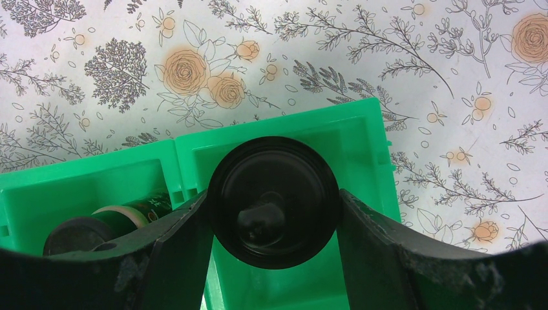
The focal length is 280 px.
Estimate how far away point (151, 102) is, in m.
0.24
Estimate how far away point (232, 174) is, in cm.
12.5
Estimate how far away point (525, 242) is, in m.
0.23
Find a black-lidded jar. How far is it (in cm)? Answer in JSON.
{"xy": [84, 232], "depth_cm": 13.9}
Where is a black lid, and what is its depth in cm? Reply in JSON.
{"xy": [273, 190], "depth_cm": 12.1}
